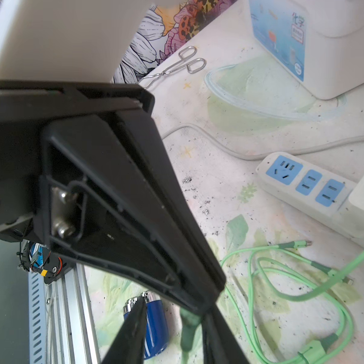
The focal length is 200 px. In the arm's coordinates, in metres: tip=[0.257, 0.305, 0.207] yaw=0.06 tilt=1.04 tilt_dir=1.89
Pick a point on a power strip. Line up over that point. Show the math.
Power strip: at (307, 188)
Going straight down, the gripper lands at: (175, 306)
Error right in the image ≈ 0.107 m
Error up in the image ≈ 0.127 m
Image right, in the arm's axes = (cos(yaw), sin(yaw)) = (cos(0.06), sin(0.06)) = (0.998, 0.060)
Image up, in the arm's axes = (-sin(yaw), cos(yaw)) = (-0.060, 0.998)
Move = error right · image right + error up · image up = 0.107 · (0.998, 0.060) + 0.127 · (-0.060, 0.998) = (0.099, 0.133) m
Target = tip + move = (0.257, 0.305) + (0.099, 0.133) = (0.356, 0.438) m
Distance to move = √(0.099² + 0.133²) = 0.166 m
Lined up before moving (within 0.02 m)? 0.166 ≥ 0.02, so no
